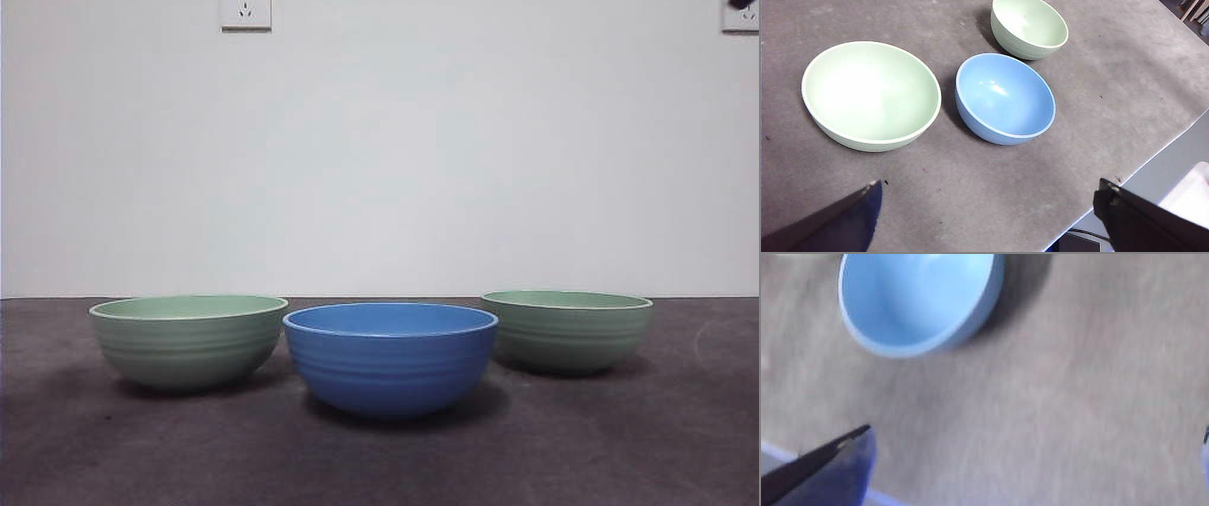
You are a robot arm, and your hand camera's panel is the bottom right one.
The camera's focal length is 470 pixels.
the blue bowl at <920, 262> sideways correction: 104 mm to the left
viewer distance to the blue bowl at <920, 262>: 409 mm
